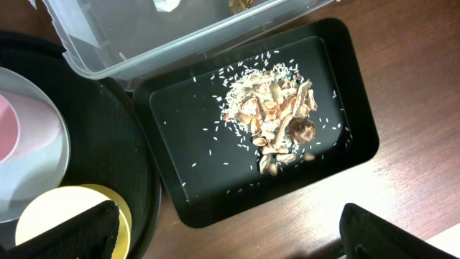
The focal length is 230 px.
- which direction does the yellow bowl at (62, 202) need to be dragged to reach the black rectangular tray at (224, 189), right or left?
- right
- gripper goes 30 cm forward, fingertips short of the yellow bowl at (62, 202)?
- no
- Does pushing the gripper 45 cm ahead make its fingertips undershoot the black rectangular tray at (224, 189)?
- no
